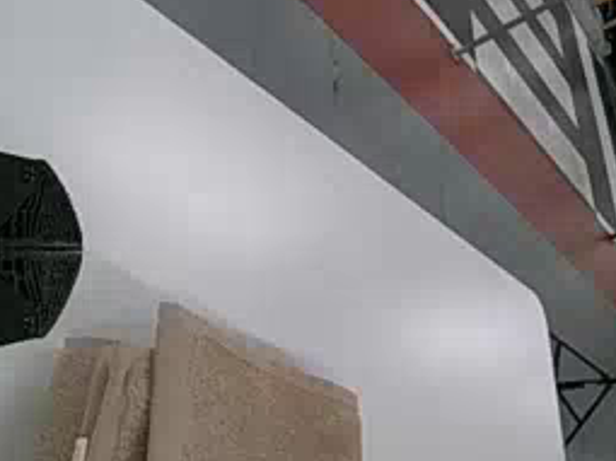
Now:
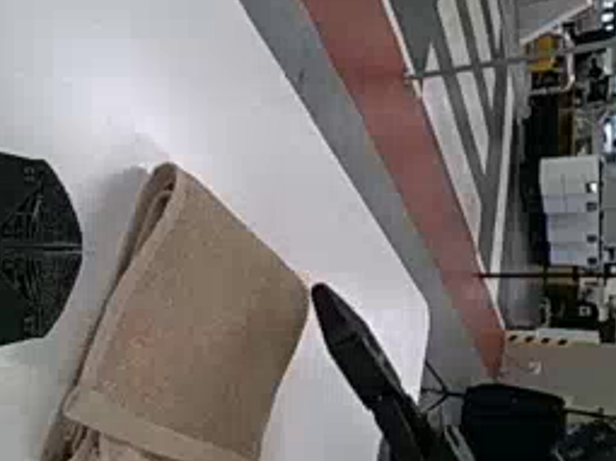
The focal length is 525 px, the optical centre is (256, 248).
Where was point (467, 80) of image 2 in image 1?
[523, 34]
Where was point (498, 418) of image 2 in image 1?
out of view
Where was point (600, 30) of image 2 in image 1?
out of view
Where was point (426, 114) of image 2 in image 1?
[488, 84]
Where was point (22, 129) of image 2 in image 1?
out of view
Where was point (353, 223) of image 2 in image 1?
[388, 222]
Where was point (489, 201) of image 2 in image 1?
[593, 155]
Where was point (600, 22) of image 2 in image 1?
out of view
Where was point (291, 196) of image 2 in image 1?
[271, 212]
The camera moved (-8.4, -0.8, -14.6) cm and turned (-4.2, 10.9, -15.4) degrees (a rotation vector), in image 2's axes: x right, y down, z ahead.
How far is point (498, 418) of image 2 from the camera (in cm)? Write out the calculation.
Match in image 1: out of view, so can't triangulate
Estimated depth ≈ 396.7 cm
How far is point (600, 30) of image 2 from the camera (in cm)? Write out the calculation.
Match in image 1: out of view, so can't triangulate
Estimated depth ≈ 794.6 cm
